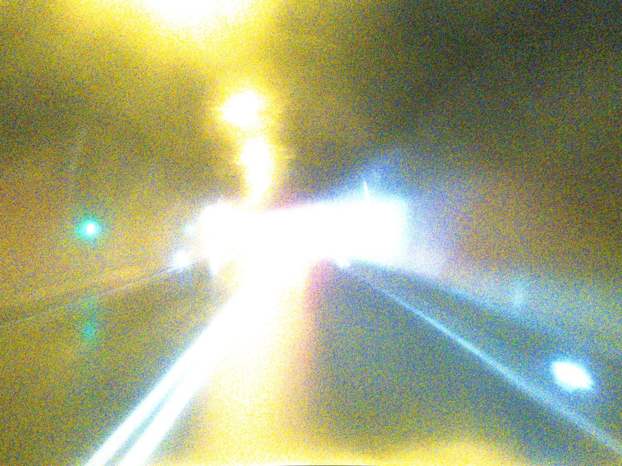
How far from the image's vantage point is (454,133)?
14.9 m

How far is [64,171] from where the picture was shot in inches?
670

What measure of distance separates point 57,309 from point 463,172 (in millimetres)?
9145

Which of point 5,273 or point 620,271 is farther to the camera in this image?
point 5,273

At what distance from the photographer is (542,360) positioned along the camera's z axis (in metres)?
6.91

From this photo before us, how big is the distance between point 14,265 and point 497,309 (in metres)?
10.5

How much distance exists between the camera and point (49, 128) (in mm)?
15554

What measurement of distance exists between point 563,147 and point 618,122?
5.67ft

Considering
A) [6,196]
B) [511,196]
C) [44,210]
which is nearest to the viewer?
[511,196]

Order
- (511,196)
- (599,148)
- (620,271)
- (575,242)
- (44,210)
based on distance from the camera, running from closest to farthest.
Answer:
(620,271), (599,148), (575,242), (511,196), (44,210)

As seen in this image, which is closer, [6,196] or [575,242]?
[575,242]

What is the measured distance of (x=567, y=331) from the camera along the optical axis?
8779mm

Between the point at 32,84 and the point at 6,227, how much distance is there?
9.99ft

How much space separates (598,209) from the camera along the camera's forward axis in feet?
27.6

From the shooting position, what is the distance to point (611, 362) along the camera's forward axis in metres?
7.02

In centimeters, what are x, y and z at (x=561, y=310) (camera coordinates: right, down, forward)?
(372, 110, 923)

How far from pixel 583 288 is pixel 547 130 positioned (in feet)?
8.64

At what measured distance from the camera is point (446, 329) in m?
10.1

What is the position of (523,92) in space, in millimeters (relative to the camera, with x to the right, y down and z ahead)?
(3601, -2282, 10568)

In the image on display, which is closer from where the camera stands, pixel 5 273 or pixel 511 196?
pixel 511 196

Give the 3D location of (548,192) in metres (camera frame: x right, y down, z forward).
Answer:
(3.83, -0.62, 10.03)

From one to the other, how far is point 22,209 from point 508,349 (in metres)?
11.4

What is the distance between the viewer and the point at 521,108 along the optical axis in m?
10.8
